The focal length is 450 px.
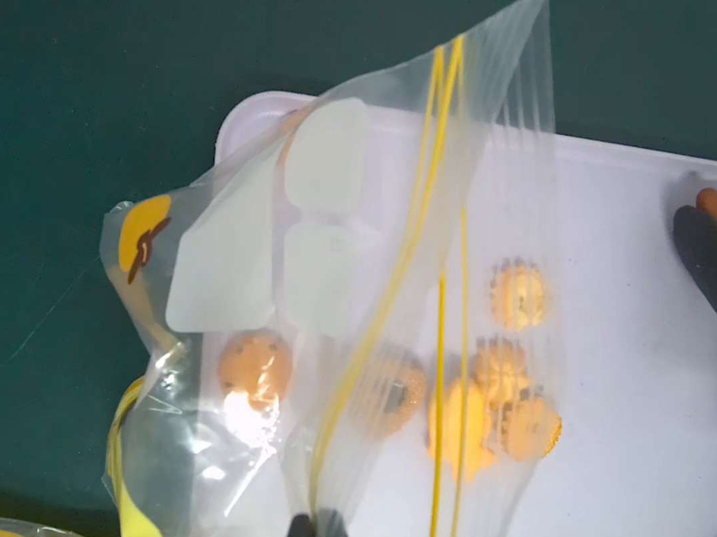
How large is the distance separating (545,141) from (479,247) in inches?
3.12

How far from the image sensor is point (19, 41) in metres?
0.225

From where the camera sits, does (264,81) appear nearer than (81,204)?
No

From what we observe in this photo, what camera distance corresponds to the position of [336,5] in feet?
0.900

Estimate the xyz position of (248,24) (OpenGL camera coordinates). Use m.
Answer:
(-0.064, 0.130, -0.259)

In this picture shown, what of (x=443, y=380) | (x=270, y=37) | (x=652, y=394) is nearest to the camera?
(x=270, y=37)

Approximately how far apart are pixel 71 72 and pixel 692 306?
416 millimetres

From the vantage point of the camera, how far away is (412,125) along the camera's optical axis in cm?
28.2

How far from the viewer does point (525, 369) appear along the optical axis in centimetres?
30.0

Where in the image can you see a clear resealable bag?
[374,251]

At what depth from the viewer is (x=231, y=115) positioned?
0.247 meters

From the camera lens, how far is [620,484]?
0.318 metres

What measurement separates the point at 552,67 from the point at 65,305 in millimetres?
326

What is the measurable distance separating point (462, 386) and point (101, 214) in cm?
23.1

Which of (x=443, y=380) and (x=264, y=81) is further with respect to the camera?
(x=443, y=380)

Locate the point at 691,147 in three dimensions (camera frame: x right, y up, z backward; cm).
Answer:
(22.9, 7.8, -34.3)

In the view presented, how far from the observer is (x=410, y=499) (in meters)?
0.276

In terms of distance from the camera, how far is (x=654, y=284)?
32.9 cm
